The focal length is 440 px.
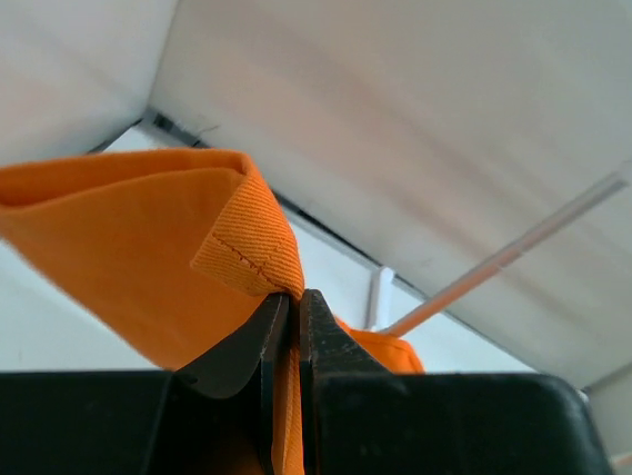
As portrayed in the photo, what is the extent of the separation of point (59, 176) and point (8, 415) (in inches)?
5.62

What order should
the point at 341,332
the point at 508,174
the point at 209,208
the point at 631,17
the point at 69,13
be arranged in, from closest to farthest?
the point at 341,332 < the point at 209,208 < the point at 69,13 < the point at 631,17 < the point at 508,174

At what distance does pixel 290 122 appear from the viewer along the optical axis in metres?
0.763

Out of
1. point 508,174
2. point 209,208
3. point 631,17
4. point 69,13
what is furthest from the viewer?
point 508,174

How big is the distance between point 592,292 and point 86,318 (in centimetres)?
89.5

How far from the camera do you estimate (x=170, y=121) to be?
0.803m

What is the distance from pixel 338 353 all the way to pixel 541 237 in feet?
1.707

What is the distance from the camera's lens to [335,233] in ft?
2.910

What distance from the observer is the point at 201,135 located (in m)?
0.809

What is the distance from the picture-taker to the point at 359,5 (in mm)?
636

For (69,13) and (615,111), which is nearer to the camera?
(69,13)

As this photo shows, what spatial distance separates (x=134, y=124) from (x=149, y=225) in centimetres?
72.6

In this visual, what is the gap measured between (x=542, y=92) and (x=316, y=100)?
0.351m

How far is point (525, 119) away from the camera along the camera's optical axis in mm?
690

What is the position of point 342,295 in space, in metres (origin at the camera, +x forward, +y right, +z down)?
(0.763, 0.047, 0.102)

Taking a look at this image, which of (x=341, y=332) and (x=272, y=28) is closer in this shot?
(x=341, y=332)

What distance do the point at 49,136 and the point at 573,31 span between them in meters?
0.724

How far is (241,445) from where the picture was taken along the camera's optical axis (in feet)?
0.172

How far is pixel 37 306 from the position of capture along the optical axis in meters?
0.467

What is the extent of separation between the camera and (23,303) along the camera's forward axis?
461mm

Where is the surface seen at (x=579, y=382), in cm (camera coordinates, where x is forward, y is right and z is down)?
(101.9, 62.6, 34.3)

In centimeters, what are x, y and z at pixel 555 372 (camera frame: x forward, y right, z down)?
(101.5, 56.7, 31.8)
